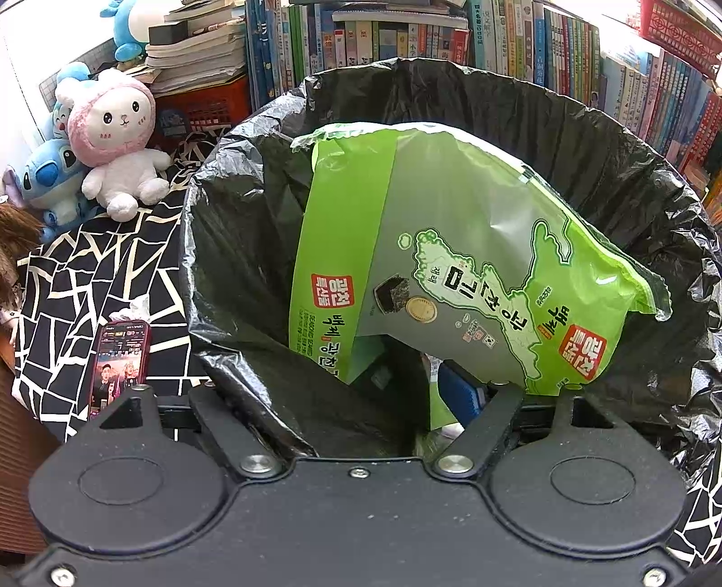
Question: The surface at x=166, y=285 or the black bag near x=587, y=149, which one's closer?
Answer: the black bag near x=587, y=149

Question: Along the viewing direction, how far away is the phone near x=120, y=361, in centimetres?
Answer: ~31.4 cm

Question: I wonder if the surface at x=372, y=8 is further away from the camera than the surface at x=209, y=220. Yes or no?
Answer: yes

Question: Give the 3D distance separating the black bag near x=587, y=149 and the phone near x=120, y=361. (in centimetres)
Answer: ~49.5 cm

